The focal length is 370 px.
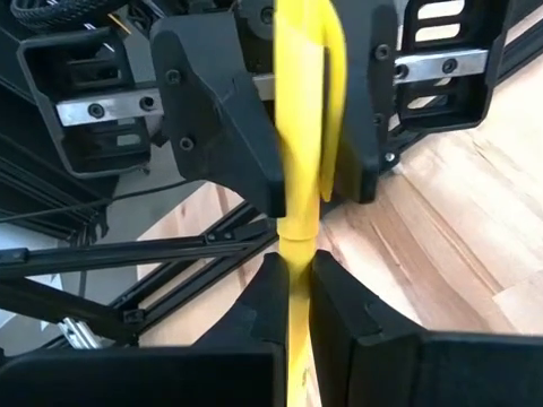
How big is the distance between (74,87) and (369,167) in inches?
4.90

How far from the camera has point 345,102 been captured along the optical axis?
8.7 centimetres

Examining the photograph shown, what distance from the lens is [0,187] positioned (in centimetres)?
237.9

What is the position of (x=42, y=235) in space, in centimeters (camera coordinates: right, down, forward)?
(-176.5, 24.8, 274.5)

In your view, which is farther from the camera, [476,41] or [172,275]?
[172,275]

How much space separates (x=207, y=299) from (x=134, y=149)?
0.338 m

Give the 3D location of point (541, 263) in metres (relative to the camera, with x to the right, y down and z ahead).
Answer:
(0.200, 0.045, 0.277)

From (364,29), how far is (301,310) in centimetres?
8.4

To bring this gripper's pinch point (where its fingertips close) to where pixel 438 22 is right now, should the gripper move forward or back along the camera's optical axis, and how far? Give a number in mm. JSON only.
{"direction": "forward", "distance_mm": 40}

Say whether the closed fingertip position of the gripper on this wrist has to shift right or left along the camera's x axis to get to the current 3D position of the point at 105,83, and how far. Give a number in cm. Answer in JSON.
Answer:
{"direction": "left", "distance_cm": 7.3}

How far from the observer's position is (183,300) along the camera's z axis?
18.77 inches

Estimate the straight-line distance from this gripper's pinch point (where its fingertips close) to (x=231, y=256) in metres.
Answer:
0.346

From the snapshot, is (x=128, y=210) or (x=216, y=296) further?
(x=128, y=210)

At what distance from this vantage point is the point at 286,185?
0.088 metres

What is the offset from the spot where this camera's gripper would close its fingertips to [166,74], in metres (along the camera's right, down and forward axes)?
(-0.039, -0.058, 0.001)

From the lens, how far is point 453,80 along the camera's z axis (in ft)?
0.535

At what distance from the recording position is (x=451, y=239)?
32.2 cm

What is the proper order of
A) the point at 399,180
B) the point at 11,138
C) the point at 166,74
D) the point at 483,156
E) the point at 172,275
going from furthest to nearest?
the point at 11,138
the point at 172,275
the point at 399,180
the point at 483,156
the point at 166,74

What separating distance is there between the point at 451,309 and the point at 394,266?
0.200 ft

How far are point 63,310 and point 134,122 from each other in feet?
1.233

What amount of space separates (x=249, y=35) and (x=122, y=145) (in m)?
0.071

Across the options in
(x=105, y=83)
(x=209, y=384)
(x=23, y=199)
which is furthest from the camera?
(x=23, y=199)

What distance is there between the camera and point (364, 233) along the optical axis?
1.233ft

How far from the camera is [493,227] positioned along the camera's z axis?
0.307 metres

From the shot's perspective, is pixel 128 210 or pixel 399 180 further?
pixel 128 210

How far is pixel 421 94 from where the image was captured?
16.4 centimetres

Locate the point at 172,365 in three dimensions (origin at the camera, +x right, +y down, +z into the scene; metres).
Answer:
(-0.009, 0.015, 0.034)
